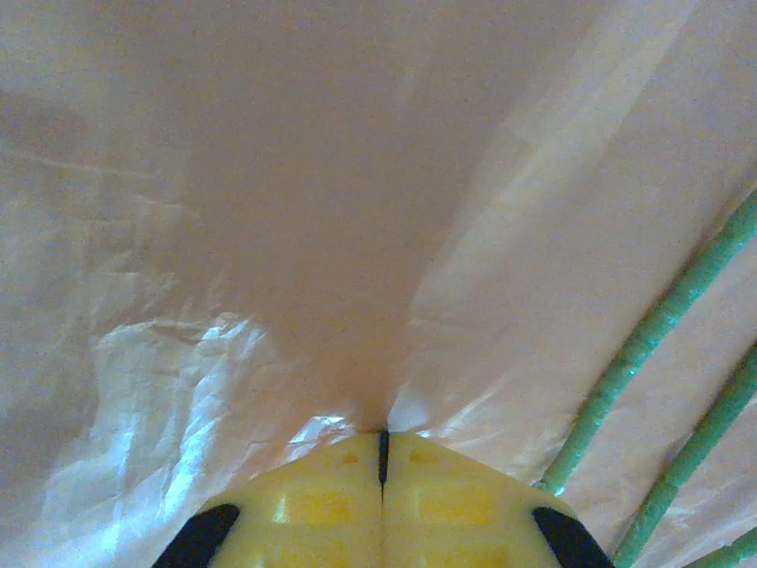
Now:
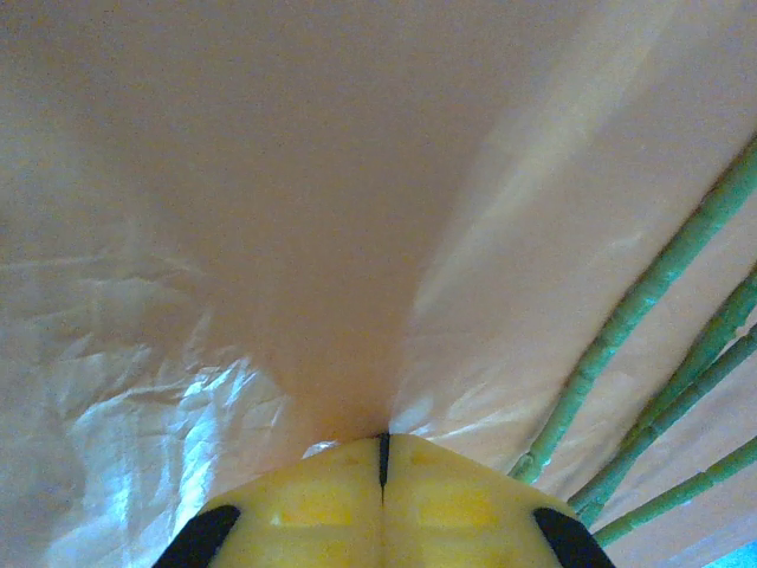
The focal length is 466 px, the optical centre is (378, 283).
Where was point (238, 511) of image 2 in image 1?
on the gripper
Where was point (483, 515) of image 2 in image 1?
on the gripper
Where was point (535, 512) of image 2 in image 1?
on the gripper
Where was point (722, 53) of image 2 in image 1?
out of view
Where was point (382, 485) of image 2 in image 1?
on the gripper
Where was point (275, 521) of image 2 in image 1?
on the gripper
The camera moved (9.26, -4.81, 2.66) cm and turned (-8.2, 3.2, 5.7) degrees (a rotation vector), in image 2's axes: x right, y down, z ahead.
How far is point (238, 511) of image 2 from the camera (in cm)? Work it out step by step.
Match in image 1: it moves with the camera, so can't triangulate
Depth ≈ 6.2 cm
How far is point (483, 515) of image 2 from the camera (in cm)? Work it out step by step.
Match in image 1: it moves with the camera, so can't triangulate
Depth ≈ 6.7 cm
